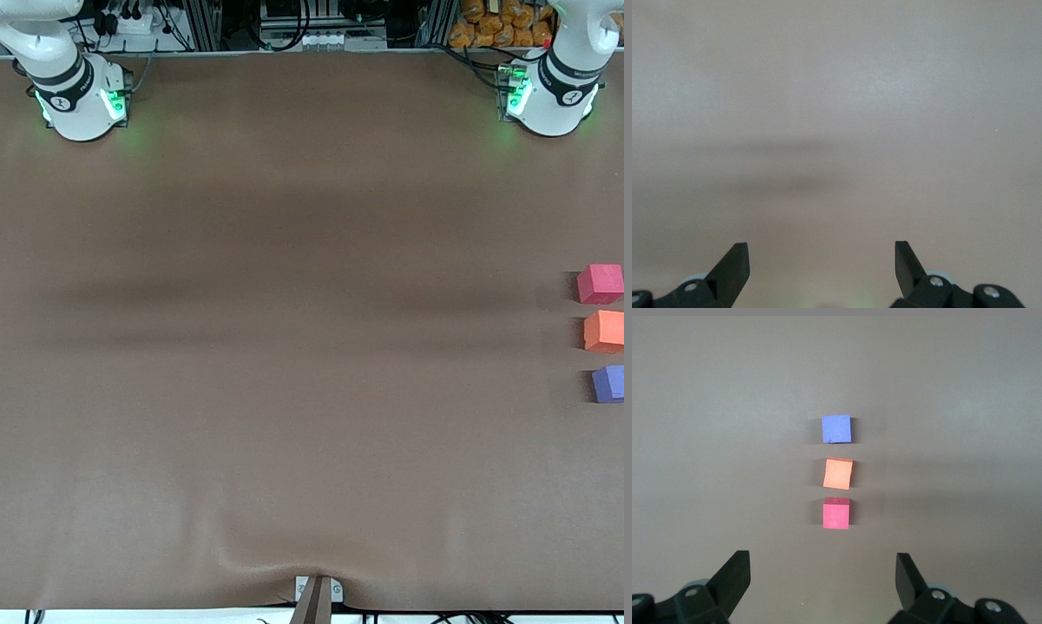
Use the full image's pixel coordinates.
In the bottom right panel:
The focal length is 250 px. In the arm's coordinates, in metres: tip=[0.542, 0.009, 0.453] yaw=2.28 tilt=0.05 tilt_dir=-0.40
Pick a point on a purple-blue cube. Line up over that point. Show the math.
Purple-blue cube: at (837, 430)
Going straight down, the gripper lands at: (843, 480)
Offset right in the picture ≈ -0.011 m
Offset up in the picture ≈ 0.113 m
Picture right, in the arm's axes = (cos(yaw), sin(yaw)) = (cos(2.28), sin(2.28)) = (-0.651, 0.759)
Picture up, in the arm's axes = (-sin(yaw), cos(yaw)) = (-0.759, -0.651)
Move = offset right × picture right + offset up × picture up = -0.011 × (-0.651, 0.759) + 0.113 × (-0.759, -0.651) = (-0.079, -0.082) m
New position = tip + move = (0.542, 0.009) + (-0.079, -0.082) = (0.463, -0.073) m
Length of the move = √((-0.079)² + (-0.082)²) = 0.114 m
Lined up already (within 0.02 m)? 0.114 ≥ 0.02, so no
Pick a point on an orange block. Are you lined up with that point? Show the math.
Orange block: at (839, 474)
Going straight down, the gripper lands at: (843, 480)
Offset right in the picture ≈ -0.008 m
Offset up in the picture ≈ 0.015 m
Picture right, in the arm's axes = (cos(yaw), sin(yaw)) = (cos(2.28), sin(2.28)) = (-0.651, 0.759)
Picture up, in the arm's axes = (-sin(yaw), cos(yaw)) = (-0.759, -0.651)
Move = offset right × picture right + offset up × picture up = -0.008 × (-0.651, 0.759) + 0.015 × (-0.759, -0.651) = (-0.006, -0.016) m
New position = tip + move = (0.542, 0.009) + (-0.006, -0.016) = (0.536, -0.007) m
Length of the move = √((-0.006)² + (-0.016)²) = 0.017 m
Lined up (within 0.02 m)? 0.017 < 0.02, so yes
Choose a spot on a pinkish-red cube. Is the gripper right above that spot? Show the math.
Pinkish-red cube: at (837, 513)
Going straight down, the gripper lands at: (843, 480)
Offset right in the picture ≈ -0.015 m
Offset up in the picture ≈ -0.076 m
Picture right, in the arm's axes = (cos(yaw), sin(yaw)) = (cos(2.28), sin(2.28)) = (-0.651, 0.759)
Picture up, in the arm's axes = (-sin(yaw), cos(yaw)) = (-0.759, -0.651)
Move = offset right × picture right + offset up × picture up = -0.015 × (-0.651, 0.759) + (-0.076) × (-0.759, -0.651) = (0.067, 0.038) m
New position = tip + move = (0.542, 0.009) + (0.067, 0.038) = (0.609, 0.047) m
Length of the move = √(0.067² + 0.038²) = 0.077 m
Lined up (within 0.02 m)? 0.077 ≥ 0.02, so no
